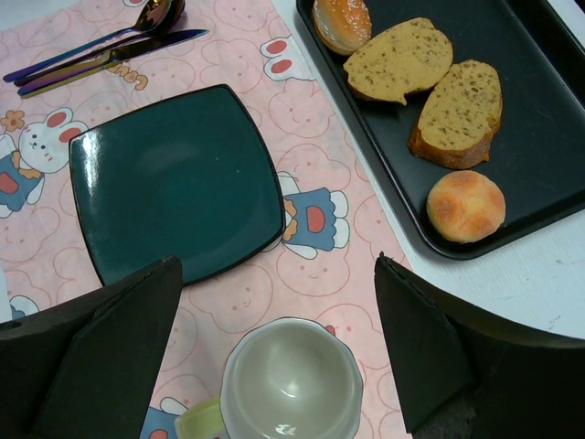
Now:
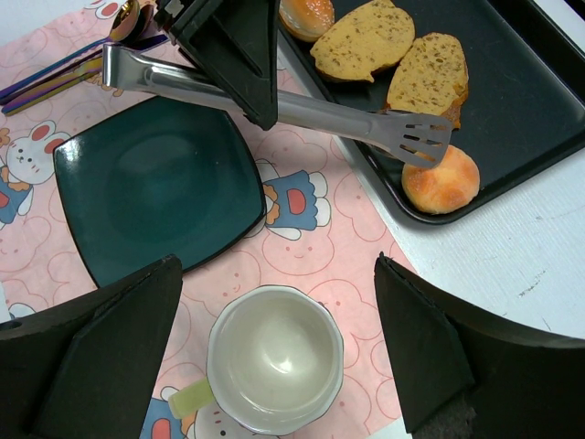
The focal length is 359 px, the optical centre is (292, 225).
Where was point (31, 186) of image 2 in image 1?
[42, 174]
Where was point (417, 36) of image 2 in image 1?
[454, 61]
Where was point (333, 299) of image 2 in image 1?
[344, 324]
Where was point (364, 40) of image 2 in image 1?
[400, 60]
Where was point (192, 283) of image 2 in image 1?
[202, 293]
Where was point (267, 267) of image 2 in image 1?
[280, 284]
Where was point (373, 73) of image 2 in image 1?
[406, 96]
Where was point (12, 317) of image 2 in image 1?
[13, 313]
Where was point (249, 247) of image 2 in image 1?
[263, 262]
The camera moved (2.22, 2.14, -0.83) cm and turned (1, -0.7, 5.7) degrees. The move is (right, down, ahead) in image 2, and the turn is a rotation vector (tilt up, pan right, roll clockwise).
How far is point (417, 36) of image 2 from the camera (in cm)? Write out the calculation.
Same point in image 1: (454, 61)
Lens distortion: small
With the camera's turn undone = (454, 61) rotated by (-1, 0.7, -5.7) degrees = (441, 52)
Parallax in x = 441 - 417 = 24 px
Pixels from centre = 441 - 292 = 149 px
Depth = (focal length × move right - pixels from centre × move ahead) / parallax = (359 × 2.22 - 149 × (-0.83)) / 24 = (796.98 - (-123.67)) / 24 = 920.65 / 24 = 38.4 cm
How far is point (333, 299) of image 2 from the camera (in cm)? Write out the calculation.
Same point in image 1: (344, 324)
Lens distortion: small
With the camera's turn undone = (344, 324) rotated by (-1, 0.7, -5.7) degrees = (359, 325)
Parallax in x = 359 - 333 = 26 px
Pixels from centre = 359 - 292 = 67 px
Depth = (focal length × move right - pixels from centre × move ahead) / parallax = (359 × 2.22 - 67 × (-0.83)) / 26 = (796.98 - (-55.61)) / 26 = 852.59 / 26 = 32.8 cm
